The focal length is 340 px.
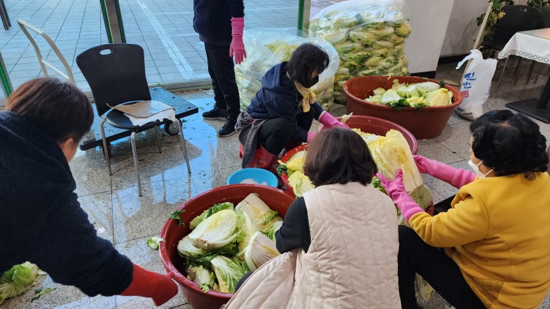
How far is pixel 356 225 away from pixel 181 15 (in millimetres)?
5415

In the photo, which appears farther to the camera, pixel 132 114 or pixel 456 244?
pixel 132 114

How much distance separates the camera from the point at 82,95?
1162 millimetres

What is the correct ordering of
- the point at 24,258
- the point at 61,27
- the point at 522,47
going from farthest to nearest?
1. the point at 61,27
2. the point at 522,47
3. the point at 24,258

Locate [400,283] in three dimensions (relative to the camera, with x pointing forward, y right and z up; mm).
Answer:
(1590, 583, -597)

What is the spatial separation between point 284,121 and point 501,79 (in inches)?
172

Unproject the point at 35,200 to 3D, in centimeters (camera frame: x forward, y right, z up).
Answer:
(100, -70, -14)

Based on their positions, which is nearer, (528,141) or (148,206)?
(528,141)

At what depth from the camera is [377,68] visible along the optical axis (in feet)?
13.1

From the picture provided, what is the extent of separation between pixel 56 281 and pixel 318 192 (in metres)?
0.93

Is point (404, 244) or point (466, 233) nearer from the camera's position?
point (466, 233)

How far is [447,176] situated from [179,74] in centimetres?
372

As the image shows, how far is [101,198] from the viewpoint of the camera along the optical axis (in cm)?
249

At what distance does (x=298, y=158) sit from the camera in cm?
248

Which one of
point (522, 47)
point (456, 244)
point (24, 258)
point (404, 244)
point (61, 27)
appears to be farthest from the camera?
point (61, 27)

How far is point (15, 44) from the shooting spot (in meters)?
4.30

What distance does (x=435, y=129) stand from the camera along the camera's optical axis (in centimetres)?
343

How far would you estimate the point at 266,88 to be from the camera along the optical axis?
2.48 metres

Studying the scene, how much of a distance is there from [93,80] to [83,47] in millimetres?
2531

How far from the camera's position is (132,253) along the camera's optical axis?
206 cm

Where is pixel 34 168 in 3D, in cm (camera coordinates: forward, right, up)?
(100, -70, -4)

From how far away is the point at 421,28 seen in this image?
4555mm

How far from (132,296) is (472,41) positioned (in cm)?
631
